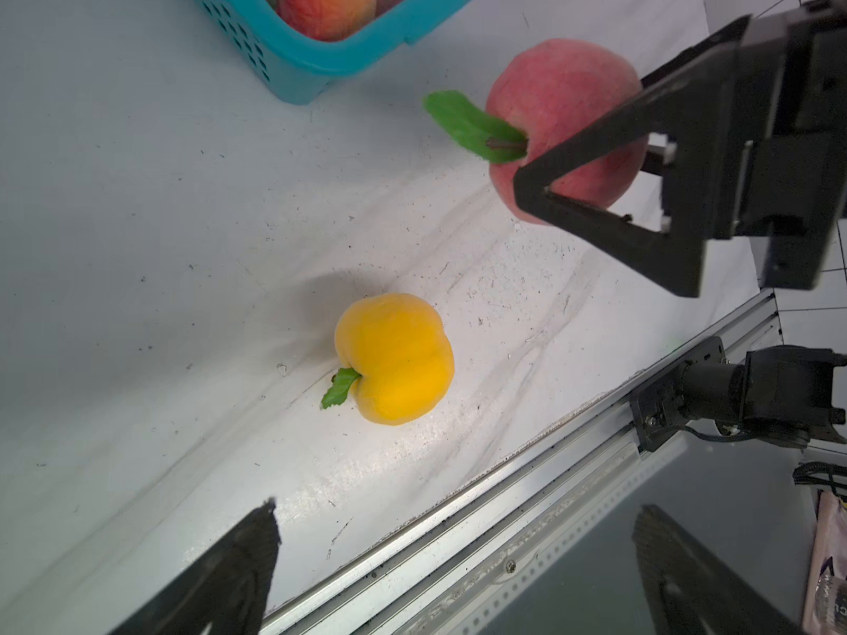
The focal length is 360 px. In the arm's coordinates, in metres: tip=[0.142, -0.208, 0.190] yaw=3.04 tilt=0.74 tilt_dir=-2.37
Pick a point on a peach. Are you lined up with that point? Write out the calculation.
Peach: pixel (566, 80)
Where the gripper would land if it went straight down: (314, 412)
Error right in the picture ≈ 0.059 m
Error up in the picture ≈ 0.140 m
Picture right, in the arm's axes = (cos(yaw), sin(yaw)) = (cos(3.04), sin(3.04)) = (-0.995, 0.101)
Picture up, in the arm's axes = (-sin(yaw), cos(yaw)) = (-0.101, -0.995)
Move = error right × picture right + error up × picture up = 0.059 × (-0.995, 0.101) + 0.140 × (-0.101, -0.995) = (-0.073, -0.133) m
Target = tip + move = (0.142, -0.208) + (-0.073, -0.133) = (0.069, -0.341) m
Distance to move = √((-0.073)² + (-0.133)²) = 0.152 m
Lined up (within 0.02 m)? 0.152 ≥ 0.02, so no
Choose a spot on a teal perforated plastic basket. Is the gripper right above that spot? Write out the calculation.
Teal perforated plastic basket: pixel (295, 62)
Where the gripper would land if it went straight down: (314, 412)
Error right in the picture ≈ -0.030 m
Error up in the picture ≈ 0.159 m
Picture right, in the arm's axes = (cos(yaw), sin(yaw)) = (cos(3.04), sin(3.04)) = (-0.995, 0.101)
Picture up, in the arm's axes = (-sin(yaw), cos(yaw)) = (-0.101, -0.995)
Move = error right × picture right + error up × picture up = -0.030 × (-0.995, 0.101) + 0.159 × (-0.101, -0.995) = (0.014, -0.161) m
Target = tip + move = (0.142, -0.208) + (0.014, -0.161) = (0.156, -0.369) m
Distance to move = √(0.014² + (-0.161)²) = 0.162 m
Lined up (within 0.02 m)? 0.162 ≥ 0.02, so no
